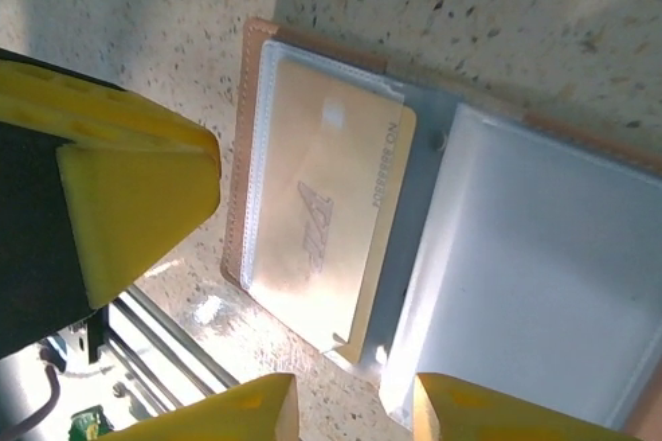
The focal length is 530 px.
So the gripper's too close to the pale yellowish credit card — which way should it move in the image, up or down?
down
Which side of the image would the card holder located at (618, 309) move toward on its way to the pale yellowish credit card, the left or the right?
left
Image-space vertical direction needed to move the pale yellowish credit card onto the card holder located at (618, 309): up or down?
down
